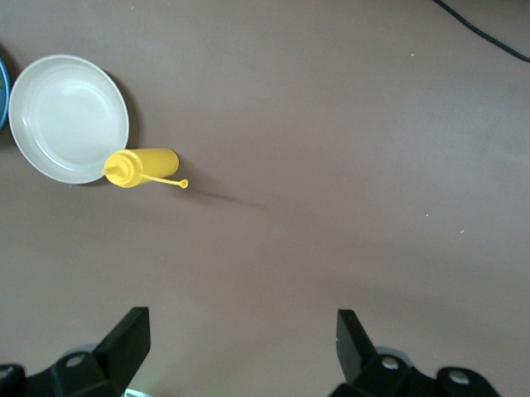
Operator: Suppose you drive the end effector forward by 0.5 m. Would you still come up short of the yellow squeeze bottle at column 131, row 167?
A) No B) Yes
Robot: A)
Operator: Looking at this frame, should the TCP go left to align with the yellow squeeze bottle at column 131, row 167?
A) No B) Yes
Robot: B)
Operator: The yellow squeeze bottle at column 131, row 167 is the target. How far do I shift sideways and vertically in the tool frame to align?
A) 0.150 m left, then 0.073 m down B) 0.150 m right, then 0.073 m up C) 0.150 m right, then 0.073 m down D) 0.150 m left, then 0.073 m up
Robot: D)
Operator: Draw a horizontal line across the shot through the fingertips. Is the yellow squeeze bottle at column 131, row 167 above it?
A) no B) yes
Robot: B)
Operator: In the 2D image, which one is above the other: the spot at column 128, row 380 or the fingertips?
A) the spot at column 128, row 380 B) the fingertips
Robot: B)
